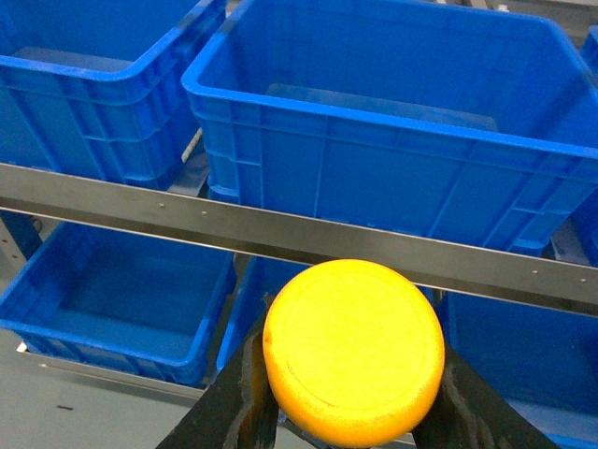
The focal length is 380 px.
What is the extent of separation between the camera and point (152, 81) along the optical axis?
0.400 metres

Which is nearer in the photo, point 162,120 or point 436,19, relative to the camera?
point 162,120

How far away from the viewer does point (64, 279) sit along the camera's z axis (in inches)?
36.23

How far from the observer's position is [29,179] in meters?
0.478

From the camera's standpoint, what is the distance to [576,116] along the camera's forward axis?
402 millimetres

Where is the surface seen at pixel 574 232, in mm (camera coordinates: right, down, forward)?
(332, -2, 457)

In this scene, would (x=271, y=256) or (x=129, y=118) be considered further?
(x=271, y=256)

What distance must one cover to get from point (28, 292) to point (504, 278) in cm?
91.9

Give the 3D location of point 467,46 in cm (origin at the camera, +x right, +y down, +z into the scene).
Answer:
(24.5, -28.1, 55.8)

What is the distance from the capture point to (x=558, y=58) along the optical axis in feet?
1.538

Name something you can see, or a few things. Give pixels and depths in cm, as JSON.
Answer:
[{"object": "yellow button", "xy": [353, 348], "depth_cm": 7.1}]

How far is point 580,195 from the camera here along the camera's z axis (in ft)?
1.198

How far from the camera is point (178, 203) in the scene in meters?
0.463

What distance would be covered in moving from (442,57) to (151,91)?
1.416ft

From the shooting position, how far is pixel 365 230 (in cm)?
44.1

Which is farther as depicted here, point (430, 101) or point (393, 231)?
point (430, 101)

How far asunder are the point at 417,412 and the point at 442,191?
348 millimetres

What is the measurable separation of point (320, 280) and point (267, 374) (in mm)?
22
